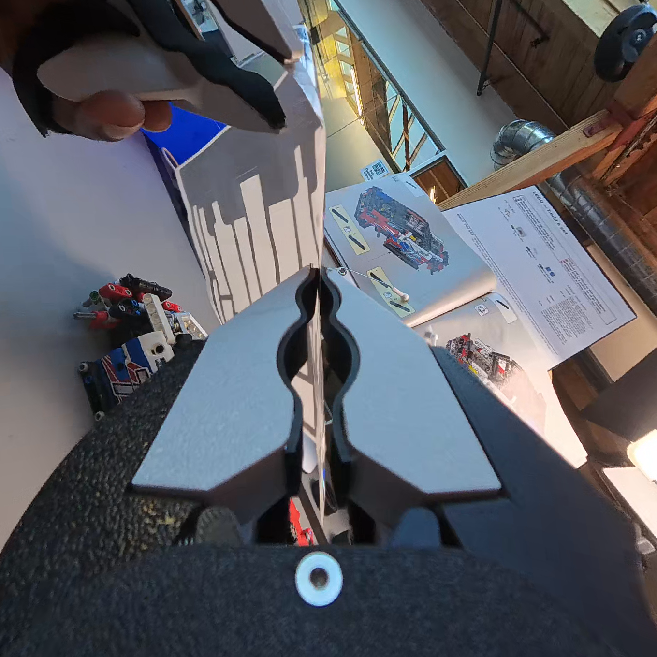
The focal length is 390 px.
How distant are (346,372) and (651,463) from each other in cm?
62.3

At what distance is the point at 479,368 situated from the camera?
52.0cm

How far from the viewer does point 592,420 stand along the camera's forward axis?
0.566 m

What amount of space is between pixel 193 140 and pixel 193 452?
0.673m

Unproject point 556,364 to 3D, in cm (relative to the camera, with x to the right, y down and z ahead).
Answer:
(32.3, 4.7, 56.1)

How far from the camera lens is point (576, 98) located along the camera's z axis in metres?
3.536

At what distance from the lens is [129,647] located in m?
0.046

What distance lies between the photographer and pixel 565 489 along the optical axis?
6.6 centimetres

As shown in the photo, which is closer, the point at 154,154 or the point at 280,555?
the point at 280,555

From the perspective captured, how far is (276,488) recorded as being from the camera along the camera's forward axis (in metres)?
0.074

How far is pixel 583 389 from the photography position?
12.511 ft

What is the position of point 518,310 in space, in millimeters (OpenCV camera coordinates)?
(280, -31, 579)

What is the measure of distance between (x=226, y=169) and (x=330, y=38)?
5.855 m

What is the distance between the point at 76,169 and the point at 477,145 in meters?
4.501

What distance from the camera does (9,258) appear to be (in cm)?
22.7

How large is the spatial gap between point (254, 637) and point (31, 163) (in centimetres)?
36.5

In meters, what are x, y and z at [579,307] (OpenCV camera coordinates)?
(0.396, -0.037, 0.619)

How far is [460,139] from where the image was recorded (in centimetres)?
408.9

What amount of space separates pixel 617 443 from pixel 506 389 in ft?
0.664
